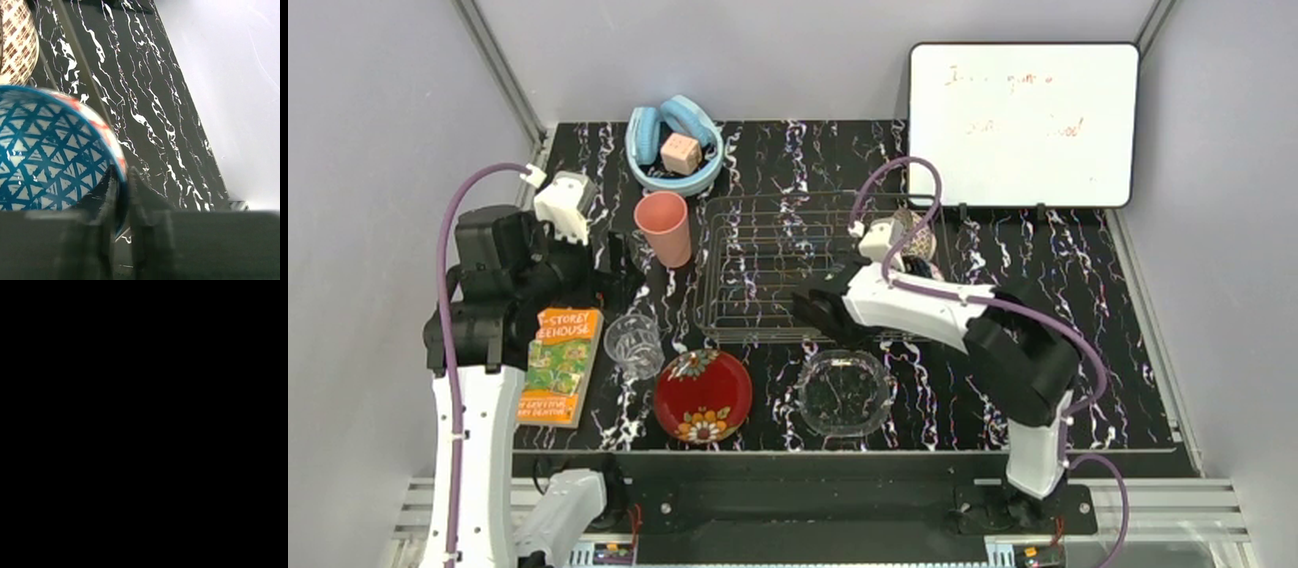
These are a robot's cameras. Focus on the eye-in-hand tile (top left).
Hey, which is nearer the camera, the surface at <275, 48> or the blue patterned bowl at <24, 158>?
blue patterned bowl at <24, 158>
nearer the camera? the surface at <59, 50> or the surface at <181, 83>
surface at <59, 50>
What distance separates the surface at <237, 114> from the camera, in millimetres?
503
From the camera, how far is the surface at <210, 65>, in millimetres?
505
